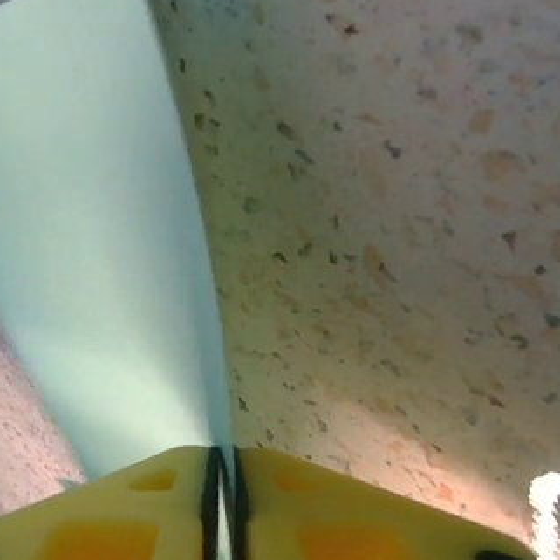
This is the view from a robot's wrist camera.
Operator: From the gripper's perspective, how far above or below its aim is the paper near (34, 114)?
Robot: up: 0.035 m
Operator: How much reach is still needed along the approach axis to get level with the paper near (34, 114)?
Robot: 0.052 m
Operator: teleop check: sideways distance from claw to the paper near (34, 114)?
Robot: left: 0.034 m
